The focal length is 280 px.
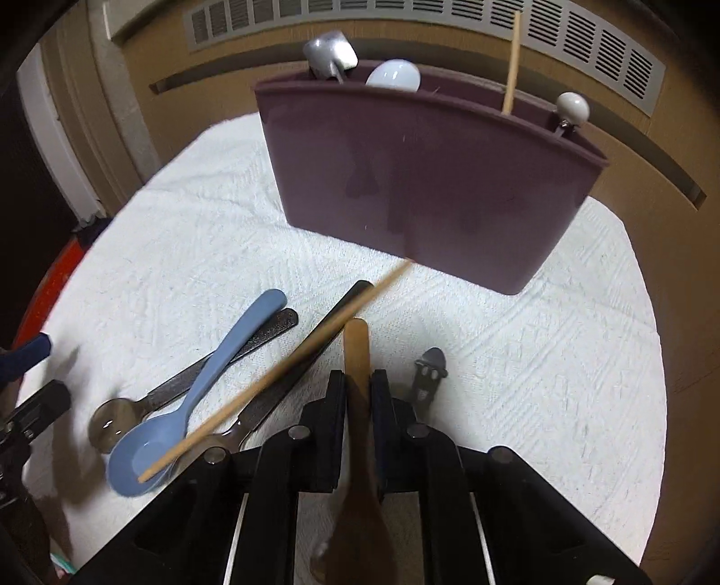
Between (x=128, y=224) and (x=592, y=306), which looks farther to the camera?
(x=128, y=224)

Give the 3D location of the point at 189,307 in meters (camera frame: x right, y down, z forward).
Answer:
(-0.110, 0.001, 0.156)

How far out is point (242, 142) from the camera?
27.2 centimetres

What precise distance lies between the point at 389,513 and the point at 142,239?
0.923ft

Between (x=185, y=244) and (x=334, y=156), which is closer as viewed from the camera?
(x=334, y=156)

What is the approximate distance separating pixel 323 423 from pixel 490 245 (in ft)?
0.389

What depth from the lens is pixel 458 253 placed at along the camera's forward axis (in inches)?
5.83

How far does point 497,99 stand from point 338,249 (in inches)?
5.76

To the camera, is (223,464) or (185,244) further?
(185,244)

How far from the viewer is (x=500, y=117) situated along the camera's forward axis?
78 millimetres

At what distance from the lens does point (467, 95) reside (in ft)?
0.413

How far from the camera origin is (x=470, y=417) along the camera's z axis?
0.399 feet

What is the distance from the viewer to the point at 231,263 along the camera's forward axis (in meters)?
0.174

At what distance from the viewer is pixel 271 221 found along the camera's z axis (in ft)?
0.637

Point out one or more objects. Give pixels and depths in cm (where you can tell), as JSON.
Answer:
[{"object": "wooden spoon", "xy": [358, 356]}, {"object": "blue spoon", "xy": [215, 365], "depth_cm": 13.1}]

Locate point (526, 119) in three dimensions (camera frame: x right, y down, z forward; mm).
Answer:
(104, -116, 119)

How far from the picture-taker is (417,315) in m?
0.152

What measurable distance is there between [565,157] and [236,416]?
0.191m
